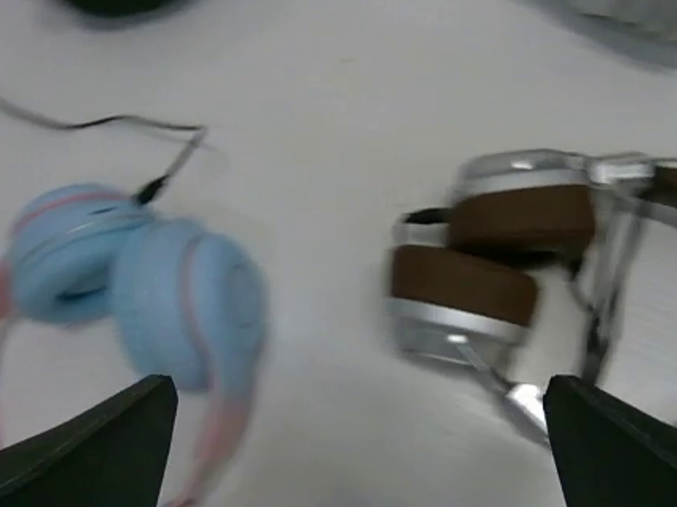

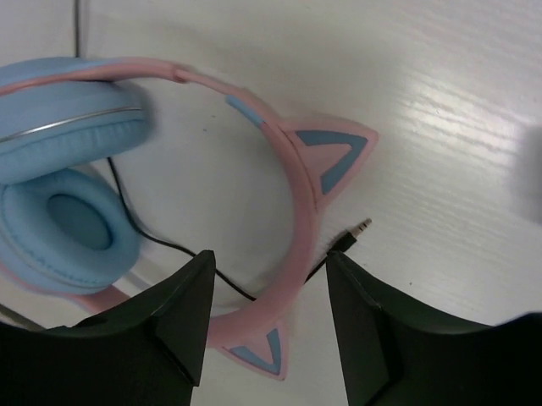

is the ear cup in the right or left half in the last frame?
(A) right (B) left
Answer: B
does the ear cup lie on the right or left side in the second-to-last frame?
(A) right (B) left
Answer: A
